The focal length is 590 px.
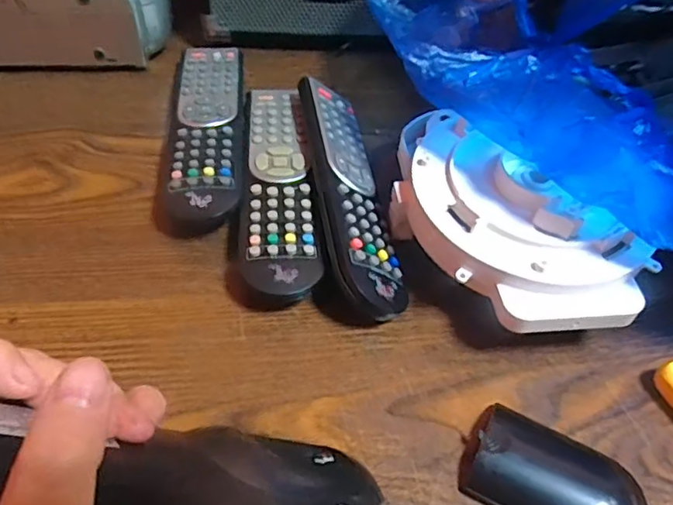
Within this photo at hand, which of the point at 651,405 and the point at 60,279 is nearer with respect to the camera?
the point at 651,405

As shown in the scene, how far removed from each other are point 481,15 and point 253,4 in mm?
180

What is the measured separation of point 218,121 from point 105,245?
0.380 feet

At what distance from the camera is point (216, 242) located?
0.362 meters

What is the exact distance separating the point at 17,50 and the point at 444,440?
1.361 feet

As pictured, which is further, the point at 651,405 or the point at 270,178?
the point at 270,178

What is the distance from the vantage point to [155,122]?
0.433 metres

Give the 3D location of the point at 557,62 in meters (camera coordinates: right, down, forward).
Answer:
(0.126, -0.108, 0.334)

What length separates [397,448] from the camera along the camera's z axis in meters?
0.285

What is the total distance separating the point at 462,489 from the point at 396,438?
38 mm

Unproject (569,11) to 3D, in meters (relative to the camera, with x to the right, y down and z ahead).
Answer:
(0.131, -0.136, 0.331)

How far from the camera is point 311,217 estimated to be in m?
0.348

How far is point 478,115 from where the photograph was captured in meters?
0.310

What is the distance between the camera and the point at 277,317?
32.9cm

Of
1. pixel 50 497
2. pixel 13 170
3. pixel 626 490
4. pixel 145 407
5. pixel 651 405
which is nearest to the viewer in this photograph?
pixel 50 497

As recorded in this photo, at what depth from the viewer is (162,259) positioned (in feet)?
1.154

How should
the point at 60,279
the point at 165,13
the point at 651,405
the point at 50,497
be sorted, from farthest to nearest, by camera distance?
the point at 165,13, the point at 60,279, the point at 651,405, the point at 50,497

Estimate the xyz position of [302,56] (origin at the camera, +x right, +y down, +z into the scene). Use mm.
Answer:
(-29, -169, 505)

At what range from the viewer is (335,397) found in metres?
0.300

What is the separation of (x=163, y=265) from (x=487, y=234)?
7.37 inches

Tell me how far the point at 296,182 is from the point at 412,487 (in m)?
0.192

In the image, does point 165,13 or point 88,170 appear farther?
point 165,13

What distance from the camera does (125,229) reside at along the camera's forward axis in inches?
14.46
